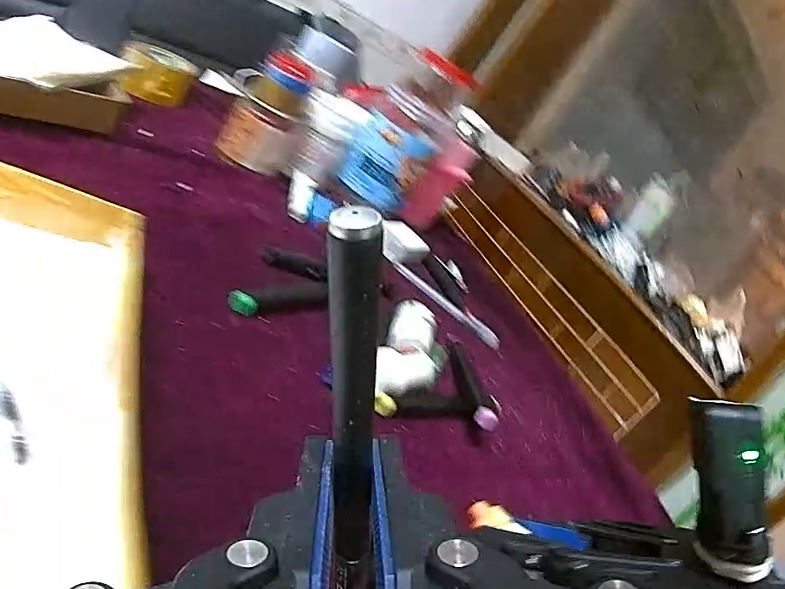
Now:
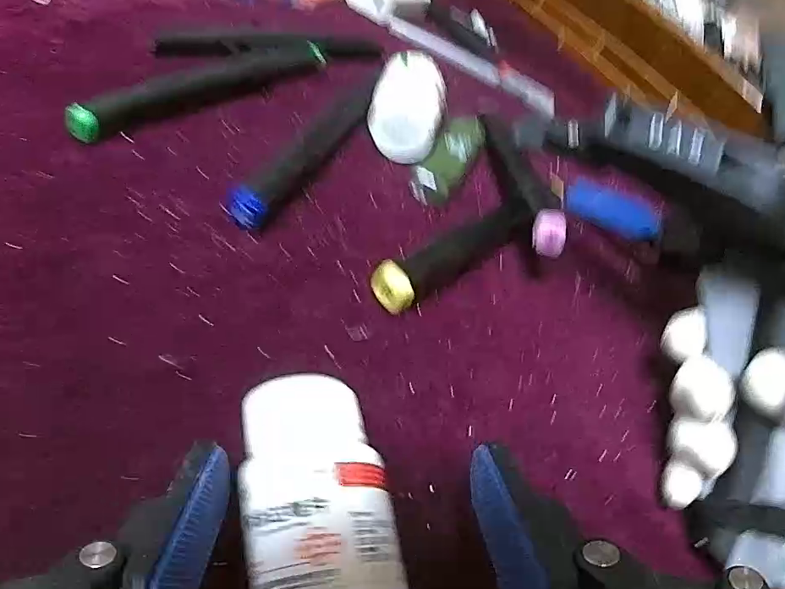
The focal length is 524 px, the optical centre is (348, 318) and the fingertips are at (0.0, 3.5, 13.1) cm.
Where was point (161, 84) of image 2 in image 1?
[286, 291]
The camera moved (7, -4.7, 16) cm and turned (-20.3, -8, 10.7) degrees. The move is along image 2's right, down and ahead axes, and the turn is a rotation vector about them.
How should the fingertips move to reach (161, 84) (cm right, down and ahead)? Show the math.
Same point in image 1: (286, 291)
Lens distortion: too large to triangulate
Depth ≈ 20.4 cm
Right of the camera ≈ -8.2 cm
Down from the camera ≈ -10.3 cm
Offset = (right, down, depth) - fingertips = (-8.2, -10.3, 20.4) - (0.0, 3.5, 13.1) = (-8.2, -13.8, 7.3) cm
Would closing now pinch that exact spot? no
